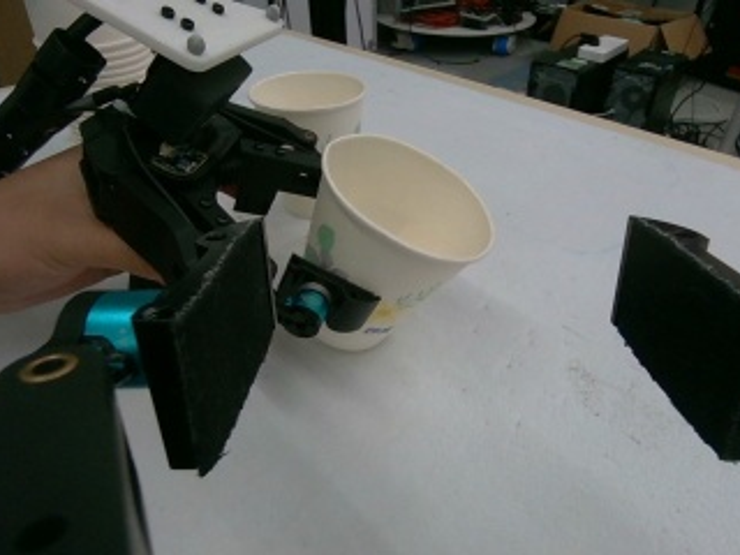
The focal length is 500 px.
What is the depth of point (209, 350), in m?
0.079
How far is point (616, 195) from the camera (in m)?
0.372
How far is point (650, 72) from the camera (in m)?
1.550
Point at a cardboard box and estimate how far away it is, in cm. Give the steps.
Location: (655, 28)
Edge pixels: (559, 23), (704, 33)
Apparent span = √((704 − 559)² + (33 − 23)²) = 145 px
Physical span ≈ 66.2 cm
Distance from the camera = focal length × physical span / apparent span = 500 × 66.2 / 145 = 228.3 cm
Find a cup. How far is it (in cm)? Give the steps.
Location: (361, 241)
Edge pixels: (324, 179), (424, 297)
Apparent span = √((424 − 324)² + (297 − 179)²) = 155 px
Physical span ≈ 6.3 cm
Distance from the camera = focal length × physical span / apparent span = 500 × 6.3 / 155 = 20.3 cm
